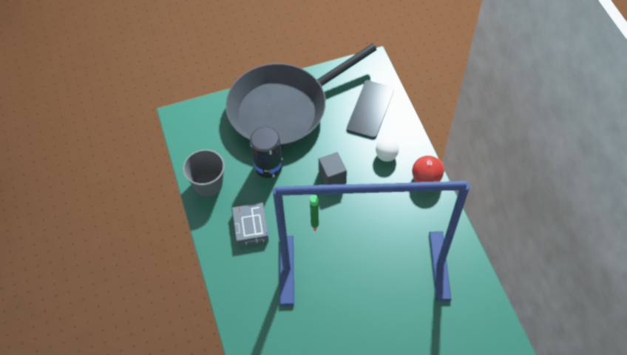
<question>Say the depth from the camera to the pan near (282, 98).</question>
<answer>6.0 feet</answer>
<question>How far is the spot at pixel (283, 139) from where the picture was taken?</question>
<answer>5.8 feet</answer>
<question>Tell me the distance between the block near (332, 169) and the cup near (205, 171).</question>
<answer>1.0 feet</answer>
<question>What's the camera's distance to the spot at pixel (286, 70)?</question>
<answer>6.0 feet</answer>
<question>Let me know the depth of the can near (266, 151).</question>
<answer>5.3 feet</answer>
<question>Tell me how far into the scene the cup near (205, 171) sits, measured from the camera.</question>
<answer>5.6 feet</answer>
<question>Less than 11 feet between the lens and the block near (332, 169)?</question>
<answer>yes</answer>
